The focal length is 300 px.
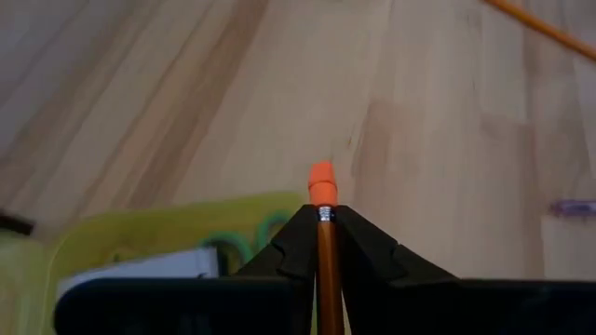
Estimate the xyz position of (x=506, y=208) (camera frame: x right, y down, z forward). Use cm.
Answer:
(15.5, 2.9, 22.5)

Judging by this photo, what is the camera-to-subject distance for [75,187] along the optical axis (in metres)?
0.199

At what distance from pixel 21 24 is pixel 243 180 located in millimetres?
229

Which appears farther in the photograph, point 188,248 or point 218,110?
point 218,110

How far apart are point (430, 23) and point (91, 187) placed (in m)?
0.331

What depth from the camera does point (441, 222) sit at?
215 millimetres

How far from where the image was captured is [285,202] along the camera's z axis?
0.613 feet

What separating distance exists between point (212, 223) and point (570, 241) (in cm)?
25.6

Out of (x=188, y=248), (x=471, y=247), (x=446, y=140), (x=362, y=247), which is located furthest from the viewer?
(x=446, y=140)

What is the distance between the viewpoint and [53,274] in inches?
5.81

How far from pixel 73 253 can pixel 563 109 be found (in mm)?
392

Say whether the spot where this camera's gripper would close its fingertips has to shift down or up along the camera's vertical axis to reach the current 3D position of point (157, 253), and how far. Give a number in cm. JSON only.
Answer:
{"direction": "down", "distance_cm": 3.0}

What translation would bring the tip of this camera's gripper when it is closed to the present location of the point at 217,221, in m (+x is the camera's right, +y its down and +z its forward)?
(-0.062, 0.013, 0.080)

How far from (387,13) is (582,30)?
8.58 inches

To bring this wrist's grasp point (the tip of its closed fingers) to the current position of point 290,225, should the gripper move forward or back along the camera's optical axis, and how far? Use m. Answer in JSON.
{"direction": "back", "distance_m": 0.023}

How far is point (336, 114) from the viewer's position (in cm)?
24.5

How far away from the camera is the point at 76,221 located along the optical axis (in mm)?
190

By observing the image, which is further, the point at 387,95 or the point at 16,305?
the point at 387,95

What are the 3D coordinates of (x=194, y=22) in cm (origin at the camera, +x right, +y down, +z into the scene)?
(-9.5, -13.3, 26.8)

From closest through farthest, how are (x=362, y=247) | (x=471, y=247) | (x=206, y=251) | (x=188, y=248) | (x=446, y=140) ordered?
(x=362, y=247), (x=206, y=251), (x=188, y=248), (x=471, y=247), (x=446, y=140)

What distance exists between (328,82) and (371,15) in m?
0.100

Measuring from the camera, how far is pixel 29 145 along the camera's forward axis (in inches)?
8.11

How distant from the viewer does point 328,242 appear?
0.094m

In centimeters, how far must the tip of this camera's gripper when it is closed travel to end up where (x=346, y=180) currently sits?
11.5

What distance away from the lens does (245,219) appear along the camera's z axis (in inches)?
7.40

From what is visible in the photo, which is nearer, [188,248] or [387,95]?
[188,248]

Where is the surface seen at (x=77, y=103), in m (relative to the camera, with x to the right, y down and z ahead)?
(-0.166, -0.050, 0.223)
